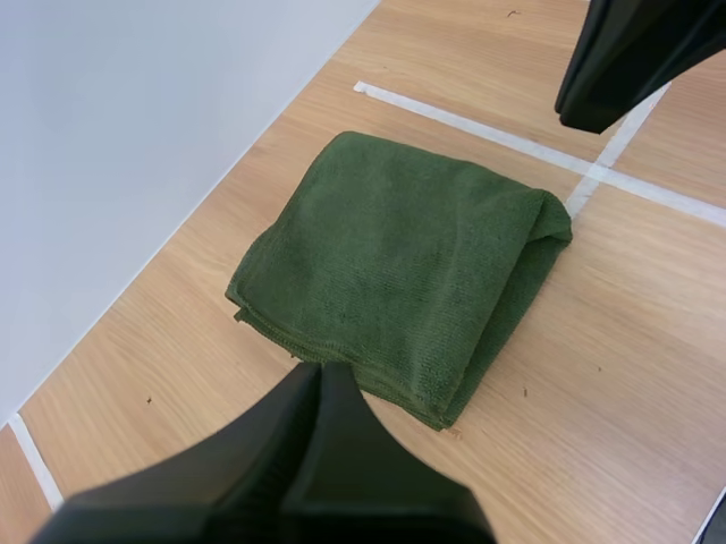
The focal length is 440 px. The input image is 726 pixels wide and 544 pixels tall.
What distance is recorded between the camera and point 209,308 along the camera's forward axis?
0.38 m

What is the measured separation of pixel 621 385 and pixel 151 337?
36.5 cm

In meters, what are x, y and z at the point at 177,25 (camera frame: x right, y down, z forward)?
(-0.152, -0.192, 0.343)

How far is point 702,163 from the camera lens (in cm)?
29.0

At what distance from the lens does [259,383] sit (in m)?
0.33

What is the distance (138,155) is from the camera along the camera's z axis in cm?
37.2

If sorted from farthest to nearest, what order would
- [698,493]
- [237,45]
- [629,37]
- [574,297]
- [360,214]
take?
[237,45] → [360,214] → [574,297] → [698,493] → [629,37]

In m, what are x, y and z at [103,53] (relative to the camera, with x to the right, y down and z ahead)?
(-0.193, -0.156, 0.315)

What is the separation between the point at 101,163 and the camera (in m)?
0.35

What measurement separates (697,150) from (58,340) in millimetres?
540

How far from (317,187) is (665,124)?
0.26 metres

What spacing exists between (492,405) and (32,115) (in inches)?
14.37

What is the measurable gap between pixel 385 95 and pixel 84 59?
0.798 feet

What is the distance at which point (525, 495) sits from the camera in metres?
0.24

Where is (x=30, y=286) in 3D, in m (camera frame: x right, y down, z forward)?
(-0.280, 0.014, 0.359)

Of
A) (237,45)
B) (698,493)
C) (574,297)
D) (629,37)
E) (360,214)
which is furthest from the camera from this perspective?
(237,45)

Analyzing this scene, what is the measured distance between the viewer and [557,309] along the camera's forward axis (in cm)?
28.2

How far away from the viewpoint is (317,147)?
420 millimetres

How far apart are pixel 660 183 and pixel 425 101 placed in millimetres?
202

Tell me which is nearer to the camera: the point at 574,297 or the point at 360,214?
the point at 574,297

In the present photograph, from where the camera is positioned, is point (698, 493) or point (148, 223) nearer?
point (698, 493)

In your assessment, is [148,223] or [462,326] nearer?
[462,326]

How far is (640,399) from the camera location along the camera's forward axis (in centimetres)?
24.6
